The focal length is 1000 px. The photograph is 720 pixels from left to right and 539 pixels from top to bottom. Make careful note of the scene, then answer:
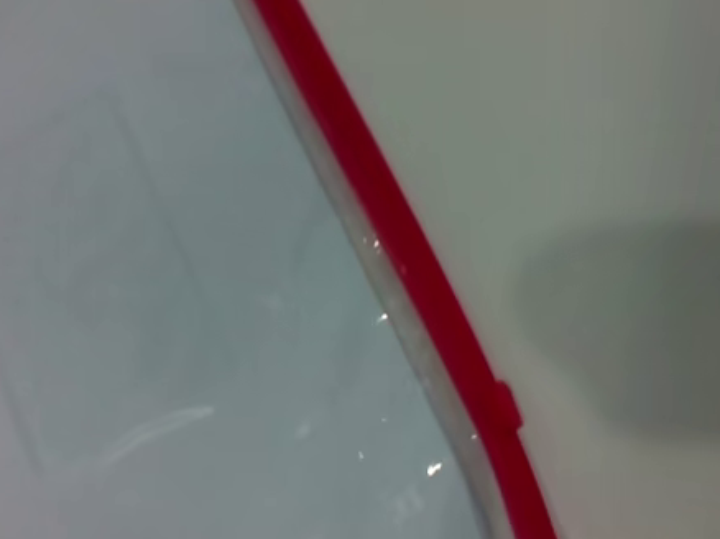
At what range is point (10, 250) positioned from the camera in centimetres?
28.9

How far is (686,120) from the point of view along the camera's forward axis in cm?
24.6

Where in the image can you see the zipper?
[355,160]

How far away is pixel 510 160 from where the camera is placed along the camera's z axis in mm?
254

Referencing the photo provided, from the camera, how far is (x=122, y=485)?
0.265 meters

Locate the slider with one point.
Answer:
(500, 405)

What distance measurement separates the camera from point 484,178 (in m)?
0.255

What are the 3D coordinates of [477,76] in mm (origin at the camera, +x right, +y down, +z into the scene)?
(30, -50, 261)

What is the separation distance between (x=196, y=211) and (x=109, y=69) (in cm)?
5.4

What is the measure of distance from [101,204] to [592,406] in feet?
0.478

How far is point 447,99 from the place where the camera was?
0.261 m

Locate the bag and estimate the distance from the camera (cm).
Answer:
[124, 304], 27.5 cm

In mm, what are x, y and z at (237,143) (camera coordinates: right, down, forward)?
(-34, -35, 277)

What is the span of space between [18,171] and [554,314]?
0.161 meters

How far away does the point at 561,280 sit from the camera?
245 millimetres

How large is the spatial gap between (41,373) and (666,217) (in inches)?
6.71

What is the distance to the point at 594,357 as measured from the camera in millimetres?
240
